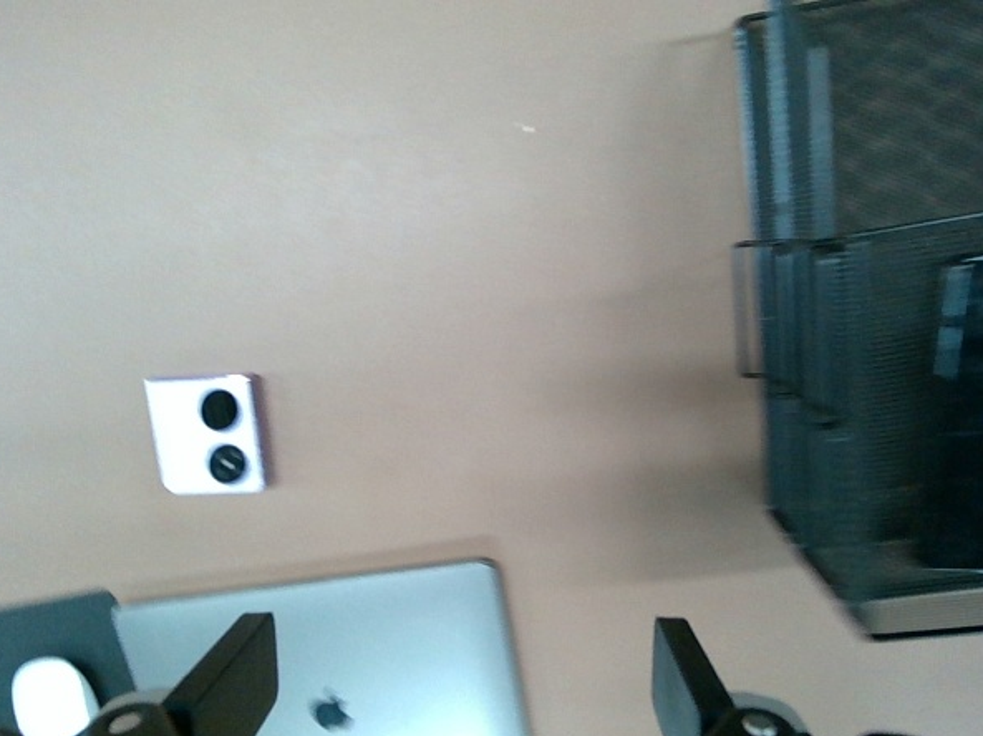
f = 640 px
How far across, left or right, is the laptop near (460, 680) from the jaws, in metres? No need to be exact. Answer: left: 0.03
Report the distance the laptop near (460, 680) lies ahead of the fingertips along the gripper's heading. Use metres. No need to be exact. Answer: 0.32
